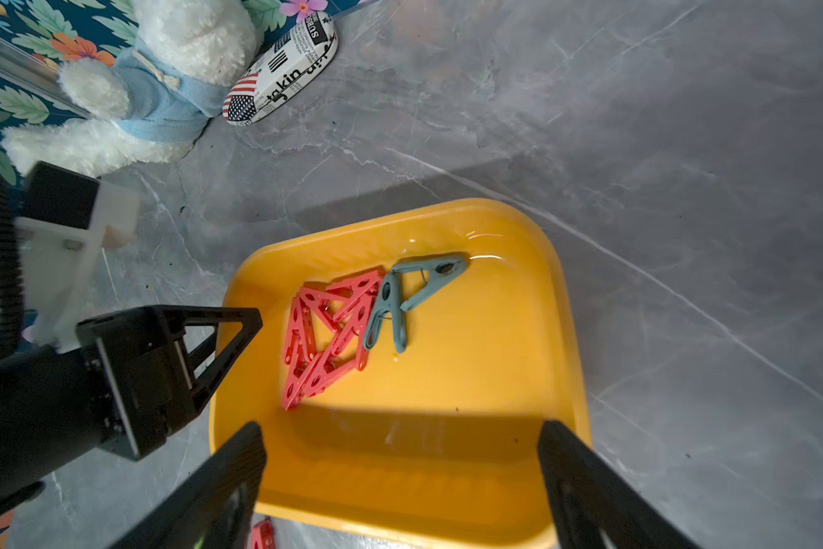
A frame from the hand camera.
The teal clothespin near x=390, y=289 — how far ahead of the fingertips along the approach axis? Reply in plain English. Projected onto the approach axis, the distance from the fingertips to the teal clothespin near x=390, y=289 comes to 15.0 cm.
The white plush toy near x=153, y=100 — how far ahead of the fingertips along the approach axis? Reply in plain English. Projected onto the approach axis, the distance from the fingertips to the white plush toy near x=153, y=100 comes to 32.0 cm.
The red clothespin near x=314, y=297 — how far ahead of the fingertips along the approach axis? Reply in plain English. Projected onto the approach axis, the distance from the fingertips to the red clothespin near x=314, y=297 comes to 16.9 cm.
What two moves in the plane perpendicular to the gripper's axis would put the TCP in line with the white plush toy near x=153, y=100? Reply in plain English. To line the gripper up with the white plush toy near x=153, y=100 in its own frame, it should move 26.5 cm left and 7.7 cm up.
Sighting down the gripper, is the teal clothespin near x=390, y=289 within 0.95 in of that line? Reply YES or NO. NO
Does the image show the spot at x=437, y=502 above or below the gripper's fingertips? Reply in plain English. In the image, the spot at x=437, y=502 is below the gripper's fingertips.
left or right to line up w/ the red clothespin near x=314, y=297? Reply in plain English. The red clothespin near x=314, y=297 lies to the gripper's left.
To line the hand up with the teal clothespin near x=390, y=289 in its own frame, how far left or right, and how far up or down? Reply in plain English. In the tool frame, pointing the fingers straight at the teal clothespin near x=390, y=289 calls for a shift of 0.2 cm left and 4.4 cm down.
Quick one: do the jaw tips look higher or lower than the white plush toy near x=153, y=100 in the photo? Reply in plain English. In the photo, the jaw tips appear lower than the white plush toy near x=153, y=100.
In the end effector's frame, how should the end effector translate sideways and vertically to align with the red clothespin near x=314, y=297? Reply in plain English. To line the gripper up with the red clothespin near x=314, y=297 in its own frame, it should move 6.8 cm left and 6.3 cm down.
